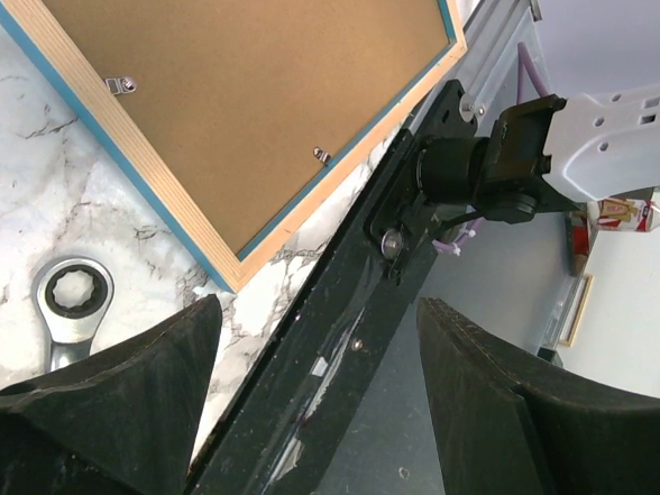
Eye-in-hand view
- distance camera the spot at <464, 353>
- 94 millimeters
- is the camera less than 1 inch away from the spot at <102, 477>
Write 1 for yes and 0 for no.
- 0
